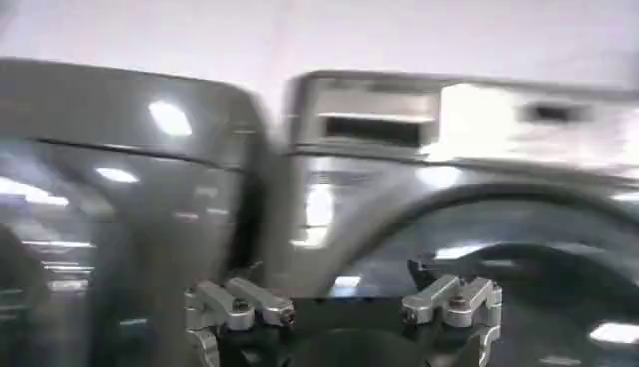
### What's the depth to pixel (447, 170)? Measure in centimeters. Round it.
approximately 41 cm

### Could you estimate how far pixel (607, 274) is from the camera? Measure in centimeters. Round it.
approximately 37 cm

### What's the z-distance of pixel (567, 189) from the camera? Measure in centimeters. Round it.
approximately 40 cm

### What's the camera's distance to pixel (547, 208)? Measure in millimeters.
approximately 394 mm

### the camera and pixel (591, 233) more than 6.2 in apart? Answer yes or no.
yes

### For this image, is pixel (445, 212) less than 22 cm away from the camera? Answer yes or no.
no

